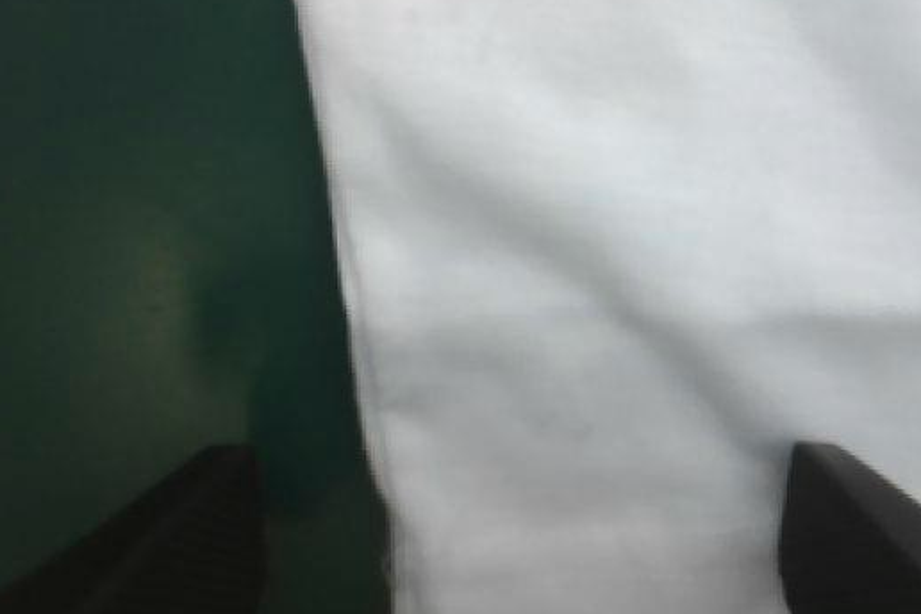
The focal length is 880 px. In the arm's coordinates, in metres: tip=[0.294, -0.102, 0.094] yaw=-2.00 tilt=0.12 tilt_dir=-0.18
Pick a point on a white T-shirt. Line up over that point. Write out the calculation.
White T-shirt: at (714, 175)
Where the gripper would land: (531, 481)
Offset right in the image ≈ 0.025 m
Offset up in the image ≈ 0.043 m
Image right, in the arm's axes = (cos(yaw), sin(yaw)) = (cos(-2.00), sin(-2.00)) = (-0.416, -0.909)
Image up, in the arm's axes = (-sin(yaw), cos(yaw)) = (0.909, -0.416)
Move = offset right * image right + offset up * image up = 0.025 * (-0.416, -0.909) + 0.043 * (0.909, -0.416) = (0.029, -0.041) m
Goal = tip + move = (0.294, -0.102) + (0.029, -0.041) = (0.323, -0.143) m
Distance to move = sqrt(0.029^2 + (-0.041)^2) = 0.050 m
Lined up before the move (within 0.02 m)? 0.050 >= 0.02, so no
